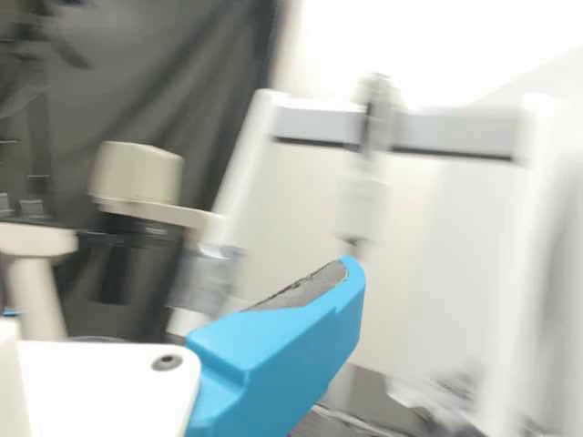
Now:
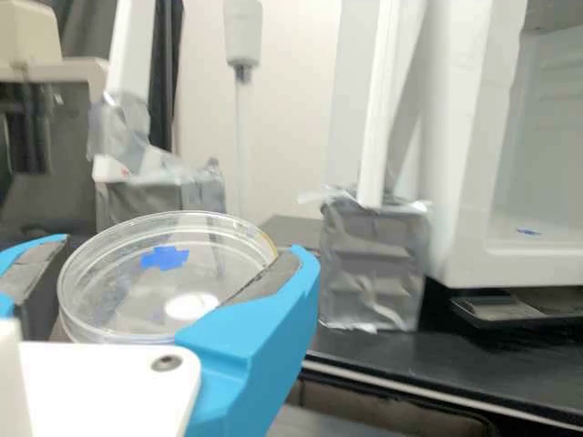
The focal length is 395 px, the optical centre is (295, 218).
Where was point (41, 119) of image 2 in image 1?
[138, 252]
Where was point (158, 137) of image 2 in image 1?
hidden
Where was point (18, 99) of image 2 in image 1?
[124, 233]
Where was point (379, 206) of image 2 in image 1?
out of view
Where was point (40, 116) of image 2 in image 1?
[138, 249]
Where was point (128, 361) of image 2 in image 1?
on the gripper
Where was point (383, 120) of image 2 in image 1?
[531, 338]
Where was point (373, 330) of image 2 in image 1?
out of view
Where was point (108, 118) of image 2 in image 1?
[209, 271]
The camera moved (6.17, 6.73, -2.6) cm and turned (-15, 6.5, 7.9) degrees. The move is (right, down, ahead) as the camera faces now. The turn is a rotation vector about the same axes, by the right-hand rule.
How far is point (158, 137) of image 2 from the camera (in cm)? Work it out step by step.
In image 1: hidden, so can't triangulate
Depth by eye ≈ 127.2 cm
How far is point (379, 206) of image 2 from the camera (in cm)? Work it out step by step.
In image 1: out of view, so can't triangulate
Depth by eye ≈ 33.6 cm
